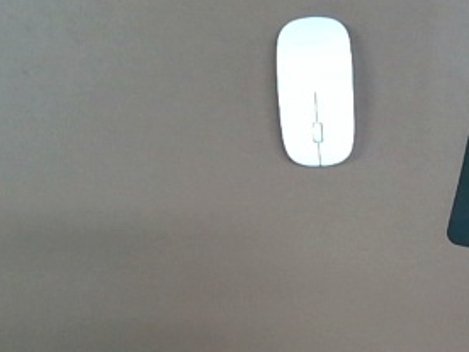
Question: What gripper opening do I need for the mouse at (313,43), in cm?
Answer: roughly 5.8 centimetres

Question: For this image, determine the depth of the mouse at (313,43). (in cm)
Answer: It's 50.3 centimetres away.

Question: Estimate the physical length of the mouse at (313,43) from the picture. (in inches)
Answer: Around 4.4 inches long.

